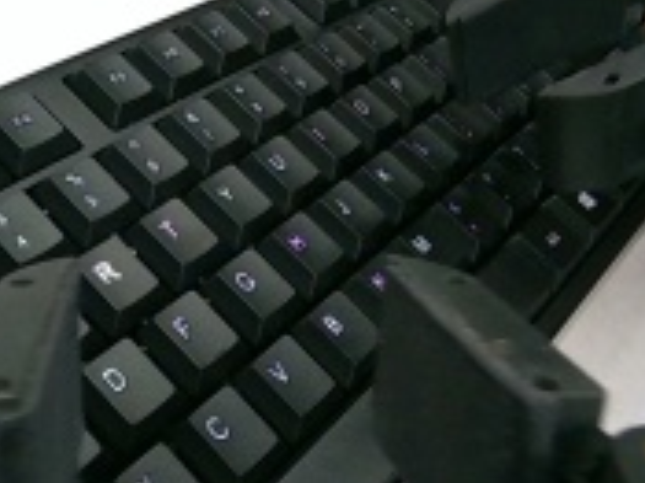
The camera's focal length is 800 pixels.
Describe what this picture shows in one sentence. A close-up, tilted view of a black keyboard with light-coloured letters on its keys, with dark gripper parts at the edges of the picture.
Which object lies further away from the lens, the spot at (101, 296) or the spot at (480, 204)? The spot at (480, 204).
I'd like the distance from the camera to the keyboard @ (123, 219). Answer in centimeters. 17 cm.
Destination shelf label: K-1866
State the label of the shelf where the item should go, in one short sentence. The destination shelf label is K-1866.
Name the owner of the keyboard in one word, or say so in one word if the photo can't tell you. Unknown
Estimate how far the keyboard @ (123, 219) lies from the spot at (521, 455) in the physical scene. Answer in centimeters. 11 cm.
